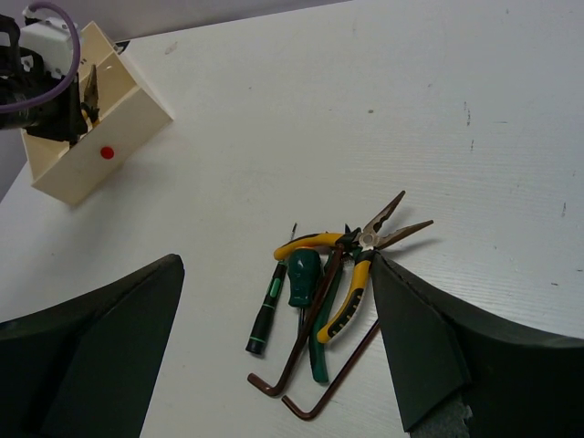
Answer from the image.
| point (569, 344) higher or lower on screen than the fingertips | lower |
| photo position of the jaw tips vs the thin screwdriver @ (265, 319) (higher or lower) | higher |
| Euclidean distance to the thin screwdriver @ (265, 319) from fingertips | 23 cm |
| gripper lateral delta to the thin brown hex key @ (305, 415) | 2 cm to the right |
